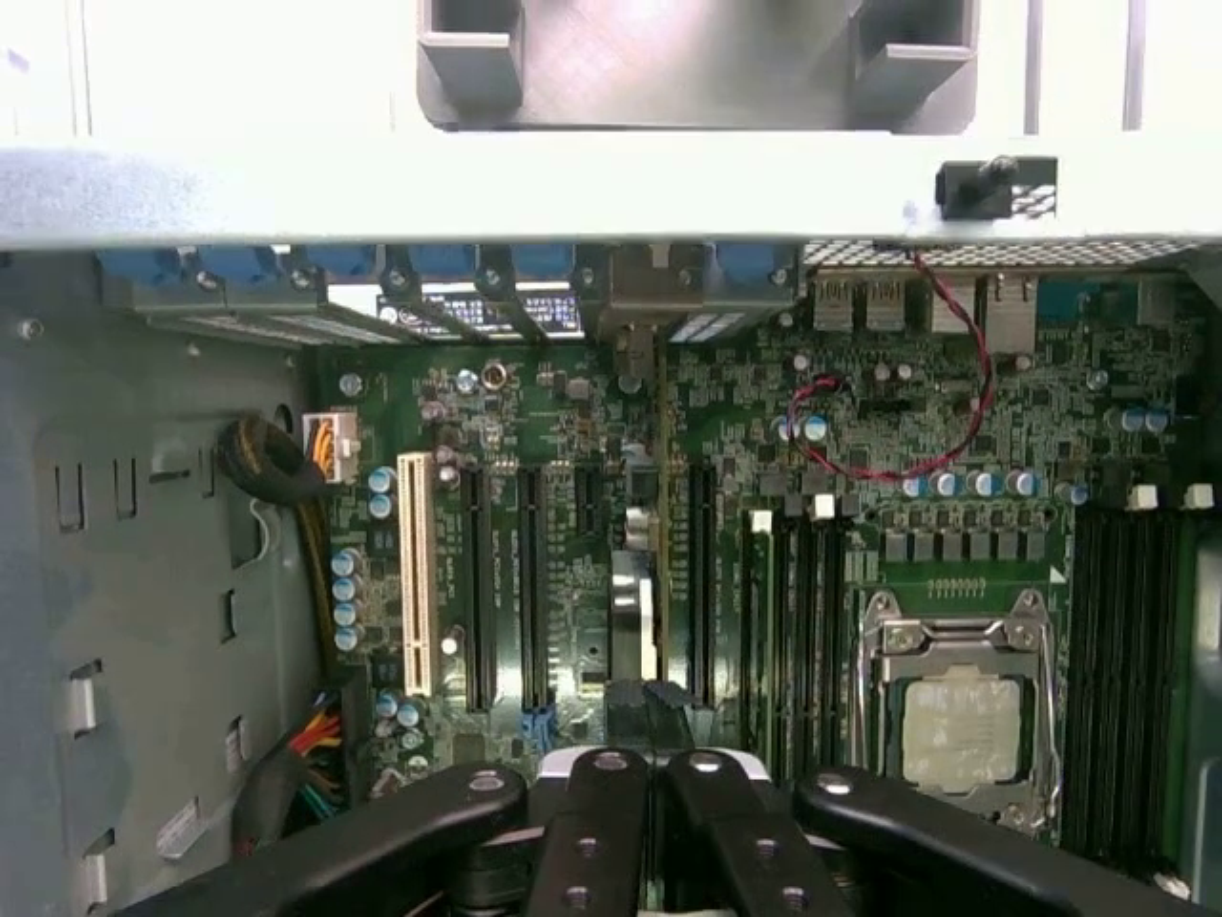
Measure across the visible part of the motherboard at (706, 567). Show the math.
Actual size: about 30.8 cm
Opposite edges: (333, 571), (1179, 562)
Size in the image = sqrt((1179 - 333)^2 + (571 - 562)^2) = 846 px
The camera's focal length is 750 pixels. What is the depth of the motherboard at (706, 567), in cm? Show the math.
Depth = focal length * actual size / size in the image = 750 * 30.8 / 846 = 27.3 cm
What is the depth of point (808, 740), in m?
0.280
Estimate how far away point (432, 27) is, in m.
0.241
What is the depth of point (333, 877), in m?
0.079
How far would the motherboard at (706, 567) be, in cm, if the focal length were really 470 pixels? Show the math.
Depth = focal length * actual size / size in the image = 470 * 30.8 / 846 = 17.1 cm
